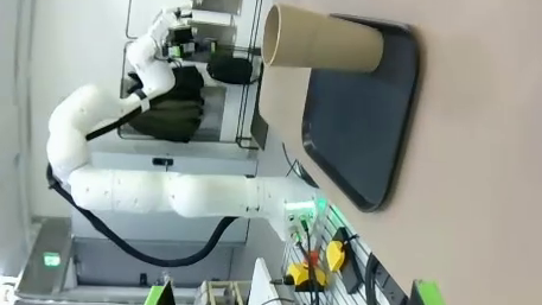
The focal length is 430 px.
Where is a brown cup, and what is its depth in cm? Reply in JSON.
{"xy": [301, 38], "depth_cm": 53.3}
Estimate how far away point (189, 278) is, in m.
5.127
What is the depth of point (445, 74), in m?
0.452
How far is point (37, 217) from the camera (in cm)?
453.0
